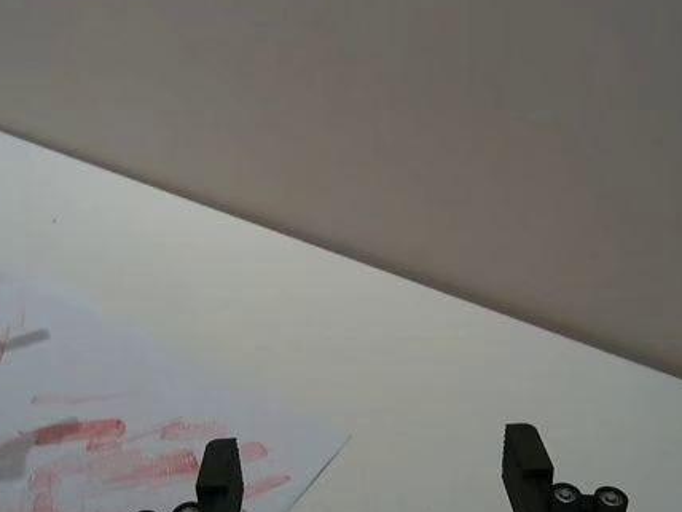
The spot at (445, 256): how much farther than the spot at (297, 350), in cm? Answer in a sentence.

How much farther the spot at (445, 256) is than the spot at (297, 350) from the camera: 6.5 cm.

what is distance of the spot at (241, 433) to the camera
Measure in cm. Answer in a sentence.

Along the camera's viewing axis, the spot at (241, 433) is 30.8 cm out.

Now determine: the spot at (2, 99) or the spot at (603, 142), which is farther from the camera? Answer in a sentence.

Seen from the camera, of the spot at (2, 99) and the spot at (603, 142) the further one is the spot at (2, 99).

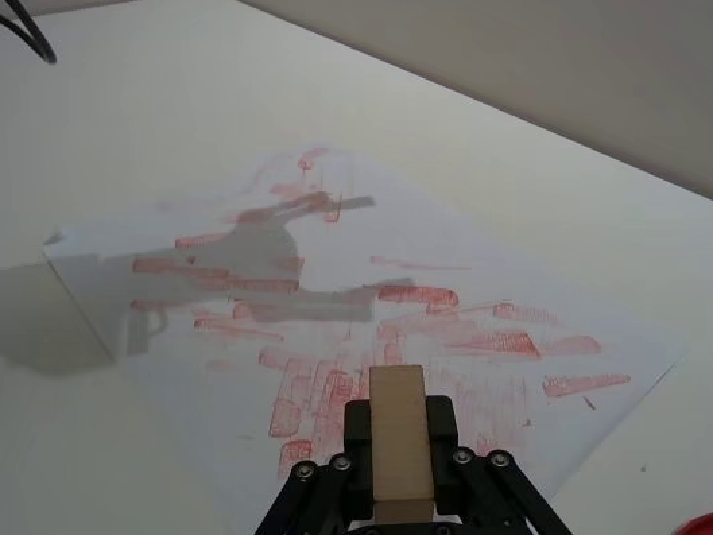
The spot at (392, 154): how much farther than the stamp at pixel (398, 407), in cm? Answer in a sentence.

How much farther the spot at (392, 154) is than the stamp at pixel (398, 407) from the camera: 23.4 cm.

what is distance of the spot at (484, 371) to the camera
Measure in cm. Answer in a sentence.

Along the camera's viewing axis, the spot at (484, 371) is 23.8 cm out.

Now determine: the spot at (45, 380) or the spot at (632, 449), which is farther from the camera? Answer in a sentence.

Seen from the camera, of the spot at (45, 380) and the spot at (632, 449) the further one is the spot at (45, 380).

